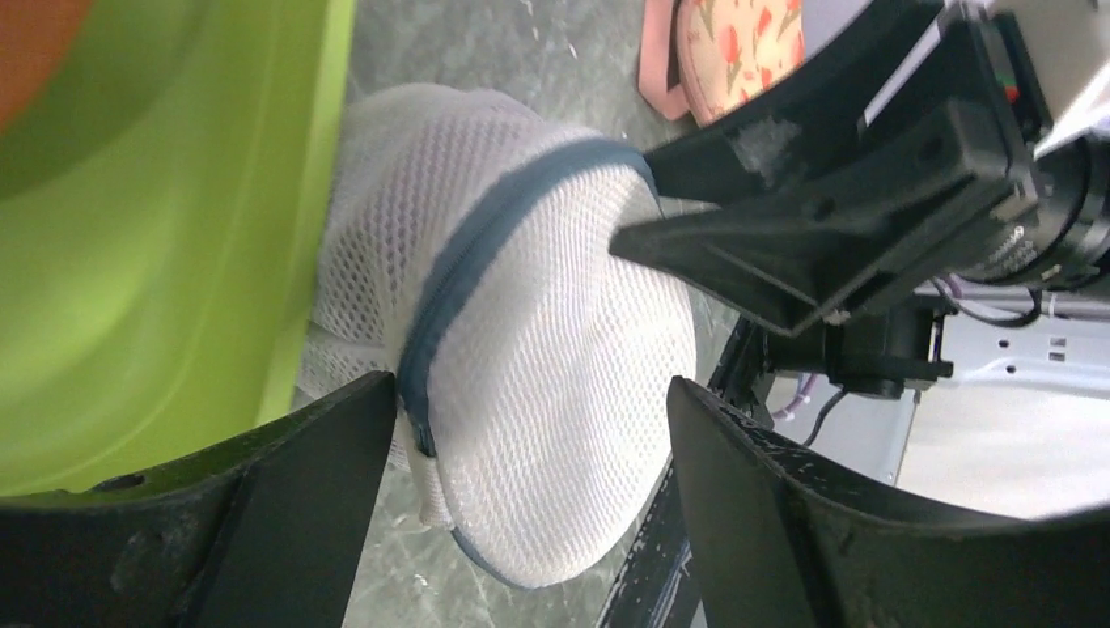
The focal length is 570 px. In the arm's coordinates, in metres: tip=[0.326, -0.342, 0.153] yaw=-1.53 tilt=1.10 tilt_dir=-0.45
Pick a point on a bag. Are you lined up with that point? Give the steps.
Bag: at (733, 45)
Where the gripper would land if it went straight down: (506, 380)
Offset right in the picture ≈ 0.277 m
Offset up in the picture ≈ 0.223 m
Picture right, in the arm's axes = (cos(yaw), sin(yaw)) = (cos(-1.53), sin(-1.53)) = (0.041, -0.999)
Picture up, in the arm's axes = (-sin(yaw), cos(yaw)) = (0.999, 0.041)
Move = offset right × picture right + offset up × picture up = 0.277 × (0.041, -0.999) + 0.223 × (0.999, 0.041) = (0.234, -0.268) m
Goal = tip + move = (0.326, -0.342) + (0.234, -0.268) = (0.560, -0.610) m
Length of the move = √(0.234² + (-0.268)²) = 0.356 m
Lined up (within 0.02 m)? 0.356 ≥ 0.02, so no
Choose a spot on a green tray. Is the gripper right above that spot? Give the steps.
Green tray: at (168, 153)
Where the gripper would land if it went straight down: (506, 380)
Offset right in the picture ≈ -0.062 m
Offset up in the picture ≈ 0.077 m
Picture right, in the arm's axes = (cos(yaw), sin(yaw)) = (cos(-1.53), sin(-1.53)) = (0.041, -0.999)
Picture up, in the arm's axes = (-sin(yaw), cos(yaw)) = (0.999, 0.041)
Move = offset right × picture right + offset up × picture up = -0.062 × (0.041, -0.999) + 0.077 × (0.999, 0.041) = (0.074, 0.065) m
Goal = tip + move = (0.326, -0.342) + (0.074, 0.065) = (0.400, -0.277) m
Length of the move = √(0.074² + 0.065²) = 0.098 m
Lined up (within 0.02 m)? 0.098 ≥ 0.02, so no
